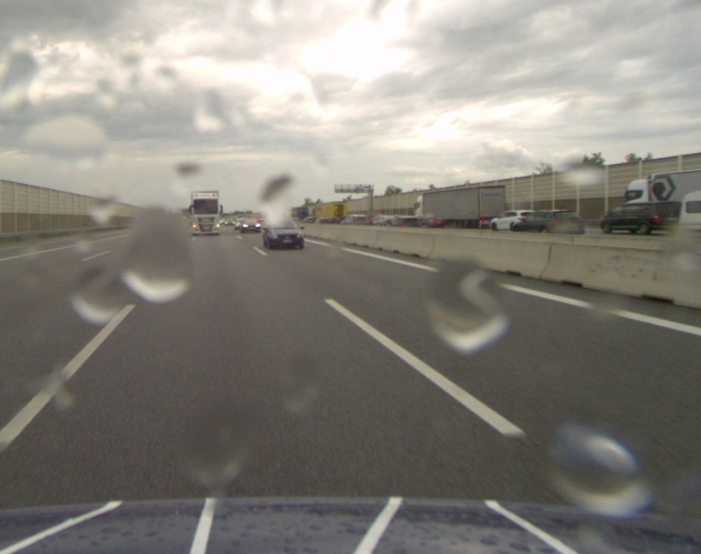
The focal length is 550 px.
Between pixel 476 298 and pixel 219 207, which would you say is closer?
pixel 476 298

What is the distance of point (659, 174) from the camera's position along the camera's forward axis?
149 ft

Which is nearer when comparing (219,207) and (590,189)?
(219,207)

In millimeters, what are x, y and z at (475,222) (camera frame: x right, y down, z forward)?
(11149, -5492, 57542)

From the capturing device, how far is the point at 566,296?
451 inches

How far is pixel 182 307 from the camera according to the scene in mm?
9636

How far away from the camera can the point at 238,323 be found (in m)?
8.29

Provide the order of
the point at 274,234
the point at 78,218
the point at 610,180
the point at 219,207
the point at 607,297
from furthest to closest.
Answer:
the point at 78,218, the point at 610,180, the point at 219,207, the point at 274,234, the point at 607,297

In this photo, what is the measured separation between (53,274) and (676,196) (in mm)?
42434

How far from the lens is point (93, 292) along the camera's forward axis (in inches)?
444

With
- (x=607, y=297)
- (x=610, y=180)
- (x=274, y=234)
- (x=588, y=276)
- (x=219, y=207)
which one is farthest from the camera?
(x=610, y=180)

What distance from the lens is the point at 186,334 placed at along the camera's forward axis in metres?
7.49

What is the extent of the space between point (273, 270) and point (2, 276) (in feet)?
27.1

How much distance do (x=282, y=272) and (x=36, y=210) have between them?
4922 centimetres

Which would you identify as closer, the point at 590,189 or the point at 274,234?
the point at 274,234

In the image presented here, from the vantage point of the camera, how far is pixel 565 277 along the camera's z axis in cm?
1218

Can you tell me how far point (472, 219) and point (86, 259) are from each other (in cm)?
4336

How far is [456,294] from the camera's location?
37.4ft

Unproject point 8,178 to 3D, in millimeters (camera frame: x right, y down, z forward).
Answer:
(-31494, -8813, 43863)

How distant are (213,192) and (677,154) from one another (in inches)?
1496

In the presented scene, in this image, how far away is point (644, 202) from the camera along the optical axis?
47.0m

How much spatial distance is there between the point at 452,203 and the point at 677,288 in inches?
2061

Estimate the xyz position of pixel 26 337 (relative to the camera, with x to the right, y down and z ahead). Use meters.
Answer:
(-4.64, 0.92, 7.06)
